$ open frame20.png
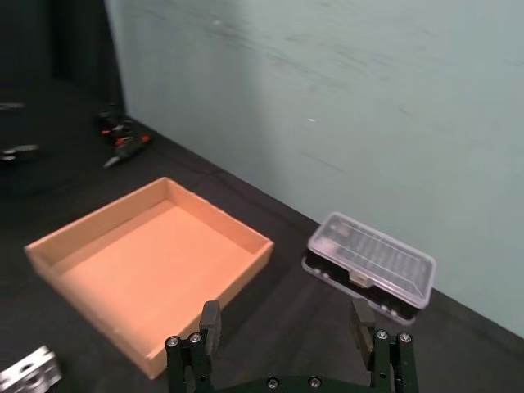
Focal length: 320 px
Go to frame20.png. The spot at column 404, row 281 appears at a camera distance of 39.5 cm.
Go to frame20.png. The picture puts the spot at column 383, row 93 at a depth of 64.1 cm.
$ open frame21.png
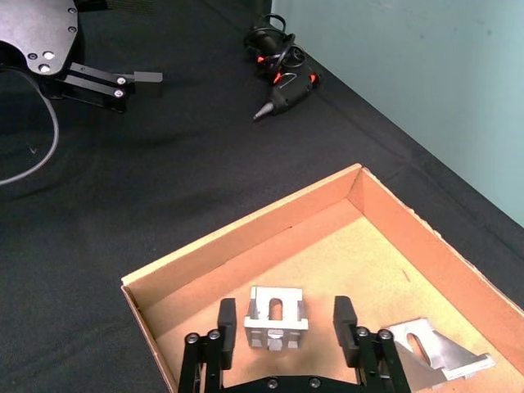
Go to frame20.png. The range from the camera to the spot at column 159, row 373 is 30.7 cm.
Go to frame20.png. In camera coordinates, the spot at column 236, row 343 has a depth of 34.6 cm.
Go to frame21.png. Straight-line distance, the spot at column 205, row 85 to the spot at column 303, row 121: 12.3 cm.
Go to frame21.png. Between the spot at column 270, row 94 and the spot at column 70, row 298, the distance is 27.0 cm.
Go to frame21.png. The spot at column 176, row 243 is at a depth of 24.7 cm.
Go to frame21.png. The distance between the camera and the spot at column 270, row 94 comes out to 35.8 cm.
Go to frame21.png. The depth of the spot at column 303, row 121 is 36.4 cm.
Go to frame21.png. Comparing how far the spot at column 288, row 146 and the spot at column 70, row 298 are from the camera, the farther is the spot at column 288, row 146.
